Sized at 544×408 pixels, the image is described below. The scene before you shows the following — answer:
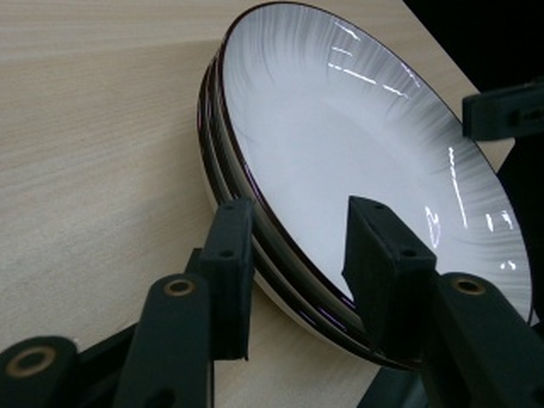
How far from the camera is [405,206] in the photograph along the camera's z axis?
8.41 inches

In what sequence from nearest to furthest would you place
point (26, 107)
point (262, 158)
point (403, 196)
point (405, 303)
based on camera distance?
point (405, 303) → point (26, 107) → point (262, 158) → point (403, 196)

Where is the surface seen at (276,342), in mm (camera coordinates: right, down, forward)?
(2, 55, 147)

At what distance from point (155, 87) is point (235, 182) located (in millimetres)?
98

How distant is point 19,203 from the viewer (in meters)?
0.12

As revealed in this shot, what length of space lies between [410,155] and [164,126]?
147 mm

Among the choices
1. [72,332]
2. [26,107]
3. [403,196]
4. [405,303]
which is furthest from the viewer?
[403,196]

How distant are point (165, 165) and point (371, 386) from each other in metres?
0.13

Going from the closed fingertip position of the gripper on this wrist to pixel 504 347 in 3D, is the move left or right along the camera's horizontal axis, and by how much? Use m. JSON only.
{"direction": "right", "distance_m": 0.022}

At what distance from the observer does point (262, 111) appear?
181mm

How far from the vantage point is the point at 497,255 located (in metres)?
0.19

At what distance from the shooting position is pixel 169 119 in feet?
0.56

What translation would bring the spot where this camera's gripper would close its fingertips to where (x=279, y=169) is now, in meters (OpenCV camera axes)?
(-0.006, -0.024, 0.059)

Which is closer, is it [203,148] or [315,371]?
[203,148]

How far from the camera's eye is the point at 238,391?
130 mm

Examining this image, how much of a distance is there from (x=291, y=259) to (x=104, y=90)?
117 mm

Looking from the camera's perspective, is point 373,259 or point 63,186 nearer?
point 373,259

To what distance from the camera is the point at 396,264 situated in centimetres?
6.9

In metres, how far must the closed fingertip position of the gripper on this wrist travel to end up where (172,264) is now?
0.06

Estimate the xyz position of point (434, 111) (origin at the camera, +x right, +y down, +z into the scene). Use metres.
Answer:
(0.103, -0.059, 0.232)

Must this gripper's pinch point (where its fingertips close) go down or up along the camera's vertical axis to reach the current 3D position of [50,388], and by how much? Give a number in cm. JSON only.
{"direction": "down", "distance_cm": 1.7}

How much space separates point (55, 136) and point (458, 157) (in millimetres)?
213

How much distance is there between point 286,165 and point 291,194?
1.5cm

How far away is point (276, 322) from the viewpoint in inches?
5.96

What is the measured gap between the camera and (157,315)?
0.06m

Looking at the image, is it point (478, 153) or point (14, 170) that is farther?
point (478, 153)

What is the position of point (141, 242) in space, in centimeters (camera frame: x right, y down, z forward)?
(-4.8, 1.4, 13.7)
